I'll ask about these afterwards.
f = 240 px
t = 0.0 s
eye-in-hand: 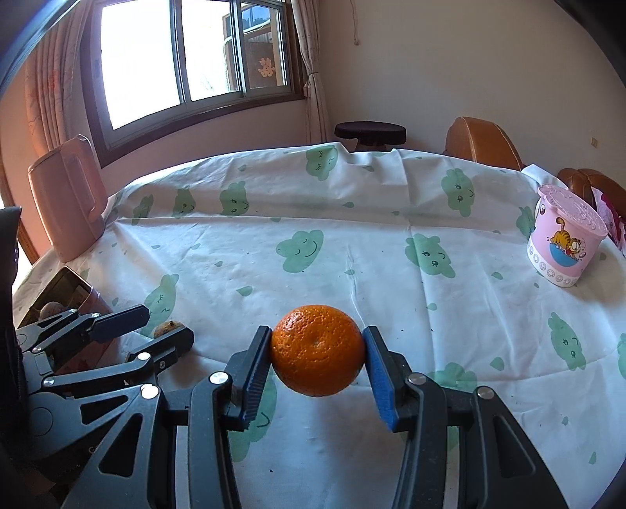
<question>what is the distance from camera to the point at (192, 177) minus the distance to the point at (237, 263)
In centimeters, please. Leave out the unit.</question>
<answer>8.8</answer>
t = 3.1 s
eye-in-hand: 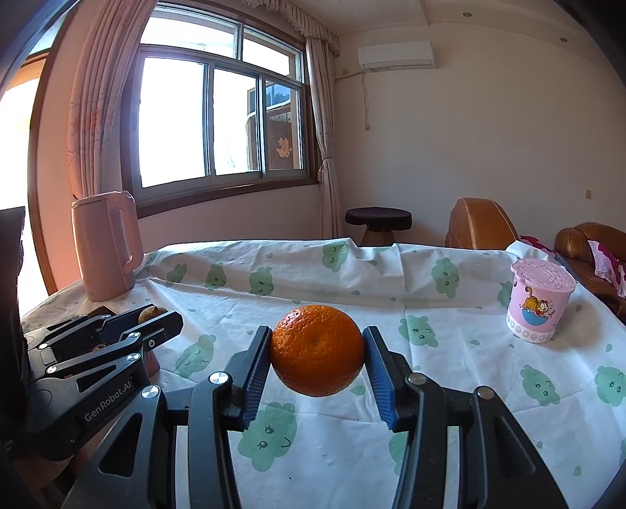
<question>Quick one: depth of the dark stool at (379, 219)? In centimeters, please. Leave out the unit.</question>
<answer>186.3</answer>
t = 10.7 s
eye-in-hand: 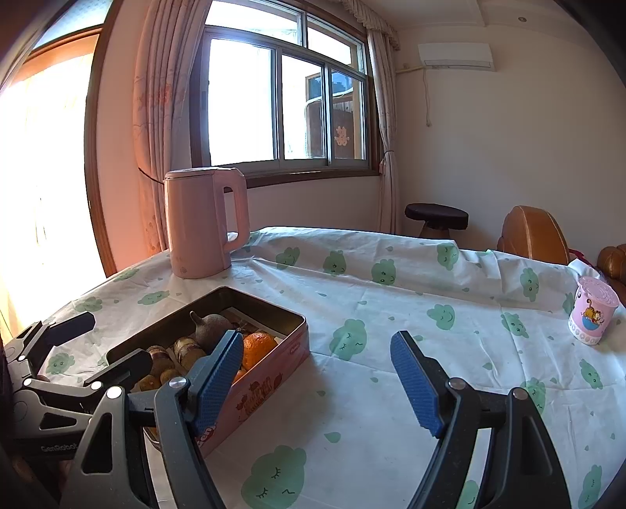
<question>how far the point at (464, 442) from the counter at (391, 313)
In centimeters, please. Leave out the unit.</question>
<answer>28.6</answer>
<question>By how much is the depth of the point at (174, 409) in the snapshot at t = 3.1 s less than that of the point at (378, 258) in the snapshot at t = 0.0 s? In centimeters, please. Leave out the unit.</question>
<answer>14.8</answer>
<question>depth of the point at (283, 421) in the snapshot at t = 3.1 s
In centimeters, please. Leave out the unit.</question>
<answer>16.4</answer>
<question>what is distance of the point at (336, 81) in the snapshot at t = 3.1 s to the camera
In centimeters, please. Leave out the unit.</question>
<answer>201.4</answer>
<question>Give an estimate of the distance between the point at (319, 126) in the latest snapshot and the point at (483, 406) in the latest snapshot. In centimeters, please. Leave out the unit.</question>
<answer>198.3</answer>
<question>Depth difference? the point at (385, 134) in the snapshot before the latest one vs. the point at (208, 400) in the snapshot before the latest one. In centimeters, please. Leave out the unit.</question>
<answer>198.4</answer>
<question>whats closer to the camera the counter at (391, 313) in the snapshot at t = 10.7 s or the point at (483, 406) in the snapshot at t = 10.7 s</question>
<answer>point at (483, 406) in the snapshot at t = 10.7 s</answer>
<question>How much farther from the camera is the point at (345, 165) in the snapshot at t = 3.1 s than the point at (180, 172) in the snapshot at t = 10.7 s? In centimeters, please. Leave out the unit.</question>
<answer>198.6</answer>
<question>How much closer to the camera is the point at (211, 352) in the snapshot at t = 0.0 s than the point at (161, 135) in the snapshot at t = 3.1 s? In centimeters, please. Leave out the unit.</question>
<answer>84.6</answer>
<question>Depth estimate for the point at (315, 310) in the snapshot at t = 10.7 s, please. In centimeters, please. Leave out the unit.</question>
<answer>33.4</answer>
